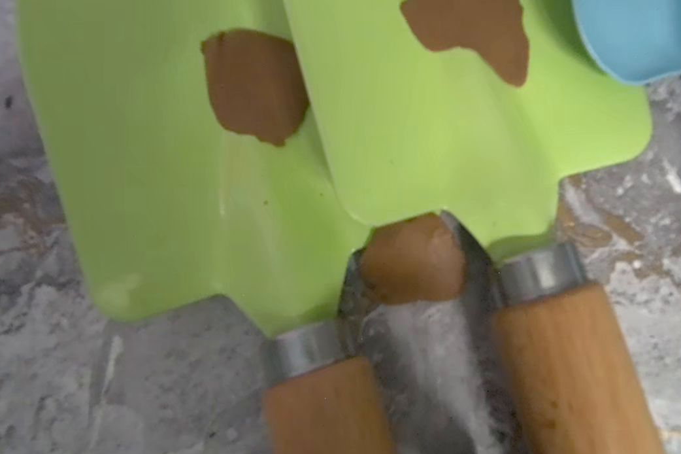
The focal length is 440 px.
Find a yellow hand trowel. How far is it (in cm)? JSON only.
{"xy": [199, 210], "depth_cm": 8.9}
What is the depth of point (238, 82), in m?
0.09
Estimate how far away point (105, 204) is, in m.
0.09
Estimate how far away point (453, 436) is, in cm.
9.8
